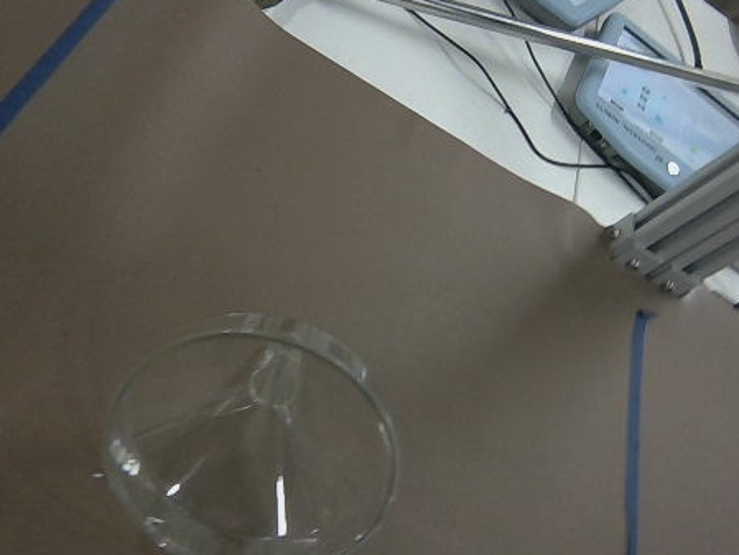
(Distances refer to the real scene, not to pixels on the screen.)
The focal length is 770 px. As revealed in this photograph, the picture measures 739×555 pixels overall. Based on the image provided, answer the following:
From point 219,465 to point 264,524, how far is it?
0.032m

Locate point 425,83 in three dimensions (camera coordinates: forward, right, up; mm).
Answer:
(704, 52, 181)

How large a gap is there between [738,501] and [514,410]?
6.64 inches

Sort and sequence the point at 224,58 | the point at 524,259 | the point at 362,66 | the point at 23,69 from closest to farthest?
the point at 23,69 → the point at 224,58 → the point at 524,259 → the point at 362,66

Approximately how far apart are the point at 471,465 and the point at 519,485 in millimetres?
30

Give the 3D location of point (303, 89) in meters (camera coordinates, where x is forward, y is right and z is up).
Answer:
(0.473, -0.041, 0.117)

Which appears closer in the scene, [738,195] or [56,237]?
[56,237]

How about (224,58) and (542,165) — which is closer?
(224,58)

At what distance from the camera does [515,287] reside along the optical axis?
478 mm

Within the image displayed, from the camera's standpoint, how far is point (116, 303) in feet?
1.159

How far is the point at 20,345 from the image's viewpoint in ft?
1.069

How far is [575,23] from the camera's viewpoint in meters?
0.820

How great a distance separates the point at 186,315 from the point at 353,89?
0.204 metres

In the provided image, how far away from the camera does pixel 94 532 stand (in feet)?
1.005

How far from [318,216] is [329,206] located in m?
0.011

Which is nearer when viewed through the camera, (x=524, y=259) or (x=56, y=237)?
(x=56, y=237)

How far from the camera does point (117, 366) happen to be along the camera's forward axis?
341 mm

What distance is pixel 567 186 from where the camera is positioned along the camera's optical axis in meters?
0.727

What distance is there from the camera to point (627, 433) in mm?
464

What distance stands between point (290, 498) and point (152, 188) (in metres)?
0.168

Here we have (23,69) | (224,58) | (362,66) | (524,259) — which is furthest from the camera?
(362,66)

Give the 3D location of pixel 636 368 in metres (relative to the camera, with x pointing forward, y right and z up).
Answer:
(0.494, 0.172, -0.058)

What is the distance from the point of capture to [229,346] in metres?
0.370
